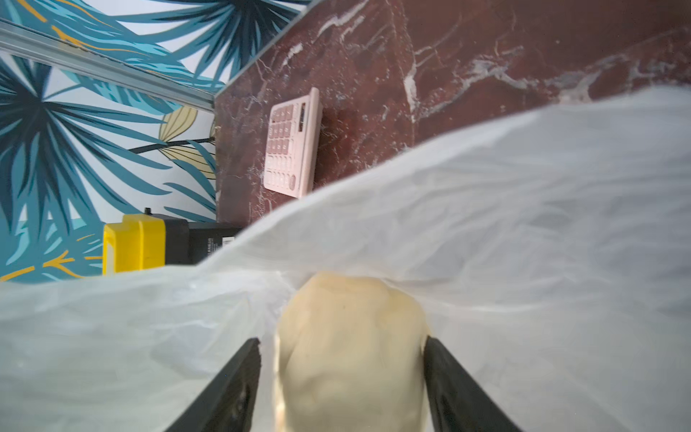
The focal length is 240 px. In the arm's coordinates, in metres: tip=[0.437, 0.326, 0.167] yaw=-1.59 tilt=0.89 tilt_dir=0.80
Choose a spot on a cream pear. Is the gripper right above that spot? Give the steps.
Cream pear: at (351, 359)
Where the gripper would land: (341, 351)
Error right in the image ≈ 0.010 m
Error up in the image ≈ 0.001 m
Image right, in the arm's axes = (cos(yaw), sin(yaw)) = (cos(-1.59), sin(-1.59)) = (-0.019, -1.000)
Image up, in the arm's axes = (-sin(yaw), cos(yaw)) = (1.000, -0.019)
Move = error right × image right + error up × image up = 0.010 × (-0.019, -1.000) + 0.001 × (1.000, -0.019) = (0.001, -0.010) m
New position = tip + move = (0.437, 0.326) + (0.001, -0.010) = (0.438, 0.316) m
Distance to move = √(0.001² + (-0.010)²) = 0.010 m
Lined up (within 0.02 m)? 0.010 < 0.02, so yes
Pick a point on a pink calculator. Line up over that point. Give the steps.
Pink calculator: at (293, 142)
Where the gripper would land: (341, 351)
Error right in the image ≈ -0.186 m
Error up in the image ≈ 0.157 m
Image right, in the arm's axes = (cos(yaw), sin(yaw)) = (cos(-1.59), sin(-1.59)) = (-0.019, -1.000)
Image up, in the arm's axes = (-sin(yaw), cos(yaw)) = (1.000, -0.019)
Move = error right × image right + error up × image up = -0.186 × (-0.019, -1.000) + 0.157 × (1.000, -0.019) = (0.161, 0.183) m
New position = tip + move = (0.437, 0.326) + (0.161, 0.183) = (0.598, 0.509) m
Distance to move = √(0.161² + 0.183²) = 0.244 m
Lined up to begin with (within 0.02 m)? 0.244 ≥ 0.02, so no
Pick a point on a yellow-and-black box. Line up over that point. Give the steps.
Yellow-and-black box: at (141, 242)
Where the gripper would land: (341, 351)
Error right in the image ≈ -0.336 m
Error up in the image ≈ 0.034 m
Image right, in the arm's axes = (cos(yaw), sin(yaw)) = (cos(-1.59), sin(-1.59)) = (-0.019, -1.000)
Image up, in the arm's axes = (-sin(yaw), cos(yaw)) = (1.000, -0.019)
Move = error right × image right + error up × image up = -0.336 × (-0.019, -1.000) + 0.034 × (1.000, -0.019) = (0.040, 0.335) m
New position = tip + move = (0.437, 0.326) + (0.040, 0.335) = (0.477, 0.661) m
Distance to move = √(0.040² + 0.335²) = 0.337 m
Lined up to begin with (within 0.02 m)? 0.337 ≥ 0.02, so no
